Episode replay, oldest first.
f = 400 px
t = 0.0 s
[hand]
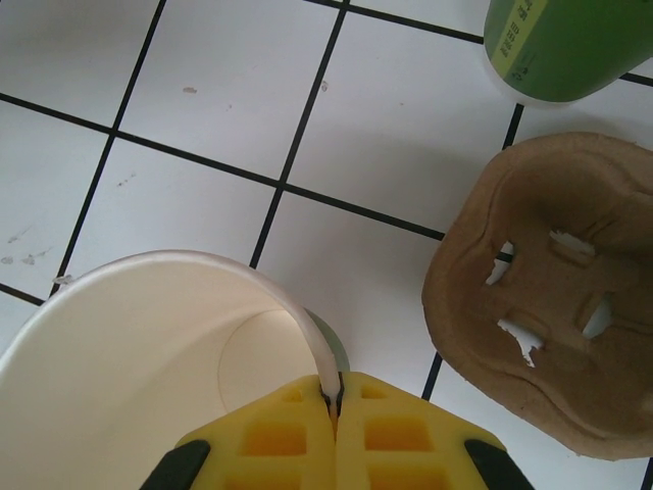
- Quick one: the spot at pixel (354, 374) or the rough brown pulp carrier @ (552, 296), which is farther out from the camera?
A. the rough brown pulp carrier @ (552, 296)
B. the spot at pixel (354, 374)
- A
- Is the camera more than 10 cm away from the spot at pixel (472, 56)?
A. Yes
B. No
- A
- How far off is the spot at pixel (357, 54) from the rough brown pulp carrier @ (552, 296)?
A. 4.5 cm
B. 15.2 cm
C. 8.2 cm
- B
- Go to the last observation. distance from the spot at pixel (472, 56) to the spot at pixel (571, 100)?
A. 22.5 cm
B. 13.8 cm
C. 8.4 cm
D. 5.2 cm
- D
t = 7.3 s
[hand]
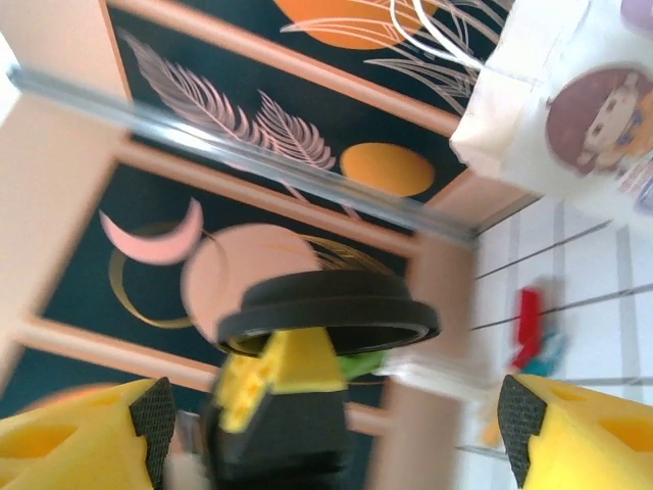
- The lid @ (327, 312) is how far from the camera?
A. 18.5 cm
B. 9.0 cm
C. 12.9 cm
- C
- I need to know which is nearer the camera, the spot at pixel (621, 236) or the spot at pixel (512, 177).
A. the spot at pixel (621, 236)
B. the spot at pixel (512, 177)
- B
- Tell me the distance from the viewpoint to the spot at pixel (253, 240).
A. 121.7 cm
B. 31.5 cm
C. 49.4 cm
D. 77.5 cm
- D
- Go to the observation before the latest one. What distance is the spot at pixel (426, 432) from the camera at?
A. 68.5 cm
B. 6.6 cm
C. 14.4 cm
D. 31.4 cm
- B
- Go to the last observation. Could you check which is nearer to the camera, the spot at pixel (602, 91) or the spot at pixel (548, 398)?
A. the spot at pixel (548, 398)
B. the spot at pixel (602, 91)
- A
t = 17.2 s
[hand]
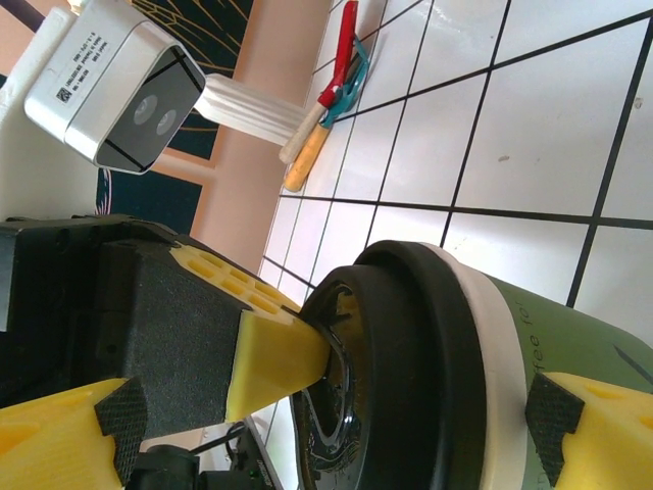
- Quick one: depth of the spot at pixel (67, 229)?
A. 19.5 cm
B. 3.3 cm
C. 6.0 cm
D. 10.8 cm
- D
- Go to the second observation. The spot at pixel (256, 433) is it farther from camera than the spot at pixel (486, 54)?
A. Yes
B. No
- B
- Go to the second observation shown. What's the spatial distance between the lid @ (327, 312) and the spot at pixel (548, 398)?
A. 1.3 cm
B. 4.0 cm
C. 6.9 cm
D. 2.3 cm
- C
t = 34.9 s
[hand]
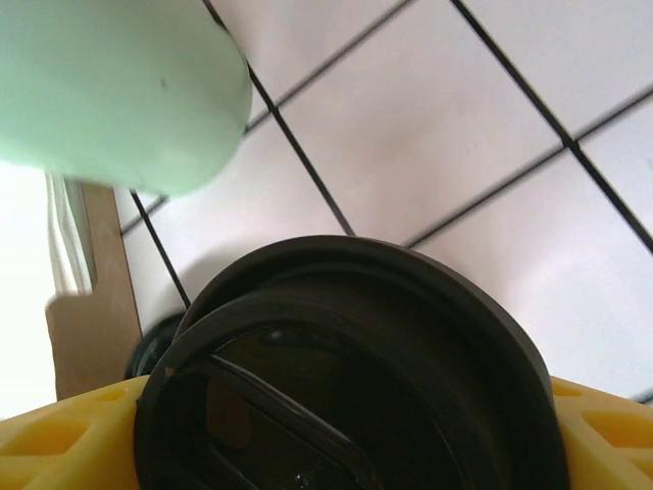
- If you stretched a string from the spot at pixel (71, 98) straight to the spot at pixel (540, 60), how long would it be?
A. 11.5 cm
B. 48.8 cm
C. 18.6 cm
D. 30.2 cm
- C
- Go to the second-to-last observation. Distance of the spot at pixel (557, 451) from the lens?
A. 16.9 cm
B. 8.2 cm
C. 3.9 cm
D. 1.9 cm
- B
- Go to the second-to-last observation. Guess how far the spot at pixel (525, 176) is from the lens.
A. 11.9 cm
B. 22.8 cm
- B
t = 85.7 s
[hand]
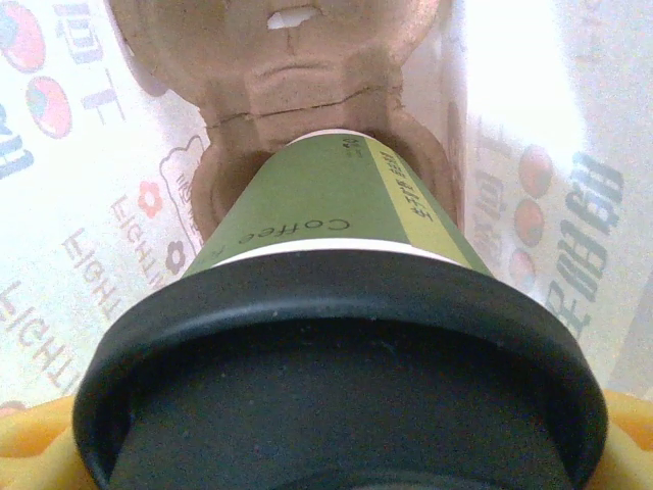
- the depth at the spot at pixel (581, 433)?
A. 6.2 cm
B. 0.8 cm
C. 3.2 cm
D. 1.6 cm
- A
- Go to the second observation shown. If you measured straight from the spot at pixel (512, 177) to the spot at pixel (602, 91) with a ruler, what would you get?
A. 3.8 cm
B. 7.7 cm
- B
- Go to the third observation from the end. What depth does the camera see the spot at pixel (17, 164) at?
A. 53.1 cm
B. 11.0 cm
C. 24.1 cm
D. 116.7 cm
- B
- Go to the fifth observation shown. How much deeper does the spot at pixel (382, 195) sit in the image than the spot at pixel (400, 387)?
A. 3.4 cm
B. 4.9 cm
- A
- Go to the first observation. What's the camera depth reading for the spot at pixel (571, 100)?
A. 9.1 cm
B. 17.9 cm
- B
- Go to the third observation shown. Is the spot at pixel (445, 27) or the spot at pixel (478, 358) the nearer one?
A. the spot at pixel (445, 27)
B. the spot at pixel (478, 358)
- B
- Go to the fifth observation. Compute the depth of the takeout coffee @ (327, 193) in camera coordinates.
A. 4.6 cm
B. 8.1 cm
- B
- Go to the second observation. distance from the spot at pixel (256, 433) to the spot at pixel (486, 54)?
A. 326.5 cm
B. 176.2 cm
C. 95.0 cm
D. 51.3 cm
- D
